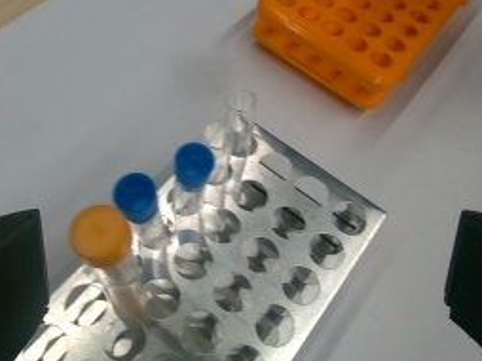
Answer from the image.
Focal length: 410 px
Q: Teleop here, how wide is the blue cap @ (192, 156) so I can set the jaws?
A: 1.5 centimetres.
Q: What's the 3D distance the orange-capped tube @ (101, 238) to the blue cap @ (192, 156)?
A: 4.9 centimetres.
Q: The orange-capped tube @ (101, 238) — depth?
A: 14.2 centimetres.
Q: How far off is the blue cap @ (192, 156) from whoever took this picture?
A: 16.5 centimetres.
